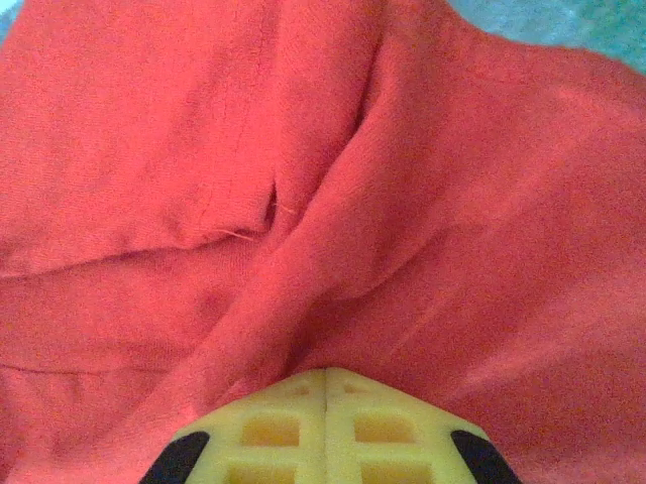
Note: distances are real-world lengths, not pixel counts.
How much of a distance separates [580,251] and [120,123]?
11.8cm

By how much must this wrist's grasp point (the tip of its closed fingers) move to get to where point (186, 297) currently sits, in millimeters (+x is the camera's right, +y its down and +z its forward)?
(-36, -20, 7)

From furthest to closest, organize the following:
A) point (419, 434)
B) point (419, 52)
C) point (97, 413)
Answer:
point (97, 413) > point (419, 52) > point (419, 434)

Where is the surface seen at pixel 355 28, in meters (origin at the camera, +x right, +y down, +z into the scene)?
(0.006, -0.044, 0.083)

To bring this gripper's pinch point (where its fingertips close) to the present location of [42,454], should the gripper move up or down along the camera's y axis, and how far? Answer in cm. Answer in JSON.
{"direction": "down", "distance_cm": 2.5}

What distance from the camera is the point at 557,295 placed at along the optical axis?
8.5cm

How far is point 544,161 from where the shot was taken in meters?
0.086

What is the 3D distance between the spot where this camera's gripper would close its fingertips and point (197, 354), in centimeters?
3.3

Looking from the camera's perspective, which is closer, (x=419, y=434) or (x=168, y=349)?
(x=419, y=434)

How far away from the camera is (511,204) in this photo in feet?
0.285

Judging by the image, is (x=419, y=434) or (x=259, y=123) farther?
(x=259, y=123)

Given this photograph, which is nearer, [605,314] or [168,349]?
[605,314]

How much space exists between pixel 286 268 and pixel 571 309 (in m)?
0.062

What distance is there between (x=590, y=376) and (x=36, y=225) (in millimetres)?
144

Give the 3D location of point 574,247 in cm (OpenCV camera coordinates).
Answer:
(5.3, 0.2, 8.4)

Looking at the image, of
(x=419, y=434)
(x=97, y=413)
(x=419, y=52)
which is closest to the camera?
(x=419, y=434)

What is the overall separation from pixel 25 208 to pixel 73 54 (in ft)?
0.149

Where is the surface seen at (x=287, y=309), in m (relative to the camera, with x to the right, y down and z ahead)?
(-0.009, 0.015, 0.087)

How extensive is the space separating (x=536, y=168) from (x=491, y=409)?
0.054 metres

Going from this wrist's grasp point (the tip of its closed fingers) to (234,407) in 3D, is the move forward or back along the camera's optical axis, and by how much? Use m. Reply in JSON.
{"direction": "back", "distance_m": 0.022}

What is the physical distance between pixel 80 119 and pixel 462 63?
0.103m

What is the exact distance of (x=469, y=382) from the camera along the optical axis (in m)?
0.086

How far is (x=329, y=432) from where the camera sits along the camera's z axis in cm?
6.3

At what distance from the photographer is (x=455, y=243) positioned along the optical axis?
0.089 metres

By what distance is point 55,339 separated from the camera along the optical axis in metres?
0.109

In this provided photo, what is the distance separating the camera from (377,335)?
3.51 inches

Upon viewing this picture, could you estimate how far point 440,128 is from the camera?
88mm
